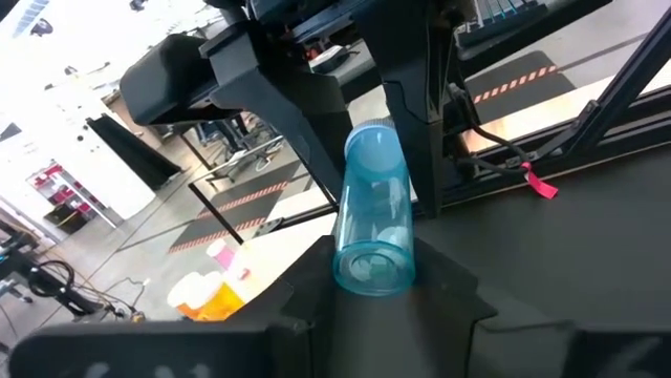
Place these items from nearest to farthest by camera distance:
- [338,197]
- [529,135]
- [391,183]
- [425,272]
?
1. [425,272]
2. [391,183]
3. [338,197]
4. [529,135]

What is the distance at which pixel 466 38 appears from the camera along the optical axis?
672 millimetres

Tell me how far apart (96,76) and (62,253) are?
2.519m

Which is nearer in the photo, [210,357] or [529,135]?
[210,357]

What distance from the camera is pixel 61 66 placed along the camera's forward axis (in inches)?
167.37

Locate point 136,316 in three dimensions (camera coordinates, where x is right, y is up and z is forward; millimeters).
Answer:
(-1543, -950, 2571)

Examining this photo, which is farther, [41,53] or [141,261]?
[41,53]

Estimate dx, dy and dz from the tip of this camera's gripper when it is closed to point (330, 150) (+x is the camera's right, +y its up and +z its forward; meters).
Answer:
(-0.013, 0.035, 0.022)

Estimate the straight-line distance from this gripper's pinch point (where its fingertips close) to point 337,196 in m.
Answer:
0.032

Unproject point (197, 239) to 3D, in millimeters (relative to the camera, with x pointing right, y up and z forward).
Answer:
(-1330, -451, 3195)

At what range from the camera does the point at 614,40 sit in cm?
203.9

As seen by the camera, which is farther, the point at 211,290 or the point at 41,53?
the point at 41,53

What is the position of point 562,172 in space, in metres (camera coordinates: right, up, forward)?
(0.252, 0.022, 0.379)

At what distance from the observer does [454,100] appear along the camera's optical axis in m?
0.378

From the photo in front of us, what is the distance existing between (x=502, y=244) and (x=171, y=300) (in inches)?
14.81

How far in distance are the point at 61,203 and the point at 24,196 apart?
15.80 inches

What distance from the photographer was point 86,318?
267.8 cm

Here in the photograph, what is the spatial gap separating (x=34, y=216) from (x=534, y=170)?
6.029 meters

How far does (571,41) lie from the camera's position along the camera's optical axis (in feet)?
7.636

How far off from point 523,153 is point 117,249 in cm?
502.8

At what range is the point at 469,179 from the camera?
425mm

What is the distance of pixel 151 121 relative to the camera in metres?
0.143

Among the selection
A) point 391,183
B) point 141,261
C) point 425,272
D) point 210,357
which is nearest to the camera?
point 210,357

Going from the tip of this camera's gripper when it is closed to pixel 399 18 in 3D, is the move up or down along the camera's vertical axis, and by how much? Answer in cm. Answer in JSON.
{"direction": "up", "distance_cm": 6.9}

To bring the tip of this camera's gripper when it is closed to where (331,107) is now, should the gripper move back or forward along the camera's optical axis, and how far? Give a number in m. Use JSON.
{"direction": "forward", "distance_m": 0.039}

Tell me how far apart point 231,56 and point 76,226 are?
6.198 meters

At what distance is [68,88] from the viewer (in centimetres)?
435.8
